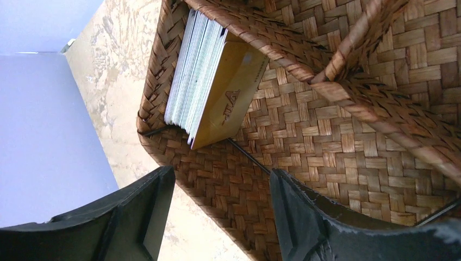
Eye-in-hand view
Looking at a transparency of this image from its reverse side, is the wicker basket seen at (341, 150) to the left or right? Left
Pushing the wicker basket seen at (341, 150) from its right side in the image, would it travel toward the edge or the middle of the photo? The middle
